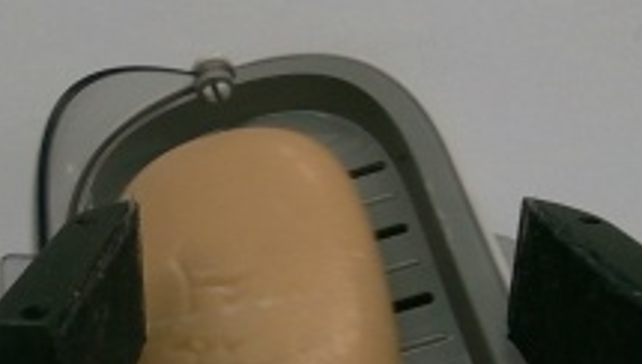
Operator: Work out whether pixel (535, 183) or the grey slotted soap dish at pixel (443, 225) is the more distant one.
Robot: It's pixel (535, 183).
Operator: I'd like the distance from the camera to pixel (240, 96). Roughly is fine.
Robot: 15 centimeters, roughly.
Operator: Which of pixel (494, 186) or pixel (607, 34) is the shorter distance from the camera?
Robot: The nearer one is pixel (494, 186).
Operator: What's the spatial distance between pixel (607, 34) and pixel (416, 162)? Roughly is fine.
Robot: About 14 centimeters apart.
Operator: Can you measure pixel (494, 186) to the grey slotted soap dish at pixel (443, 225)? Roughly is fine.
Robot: approx 7 centimeters
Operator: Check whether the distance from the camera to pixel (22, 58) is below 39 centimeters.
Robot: Yes.
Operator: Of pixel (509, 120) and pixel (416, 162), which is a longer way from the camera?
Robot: It's pixel (509, 120).
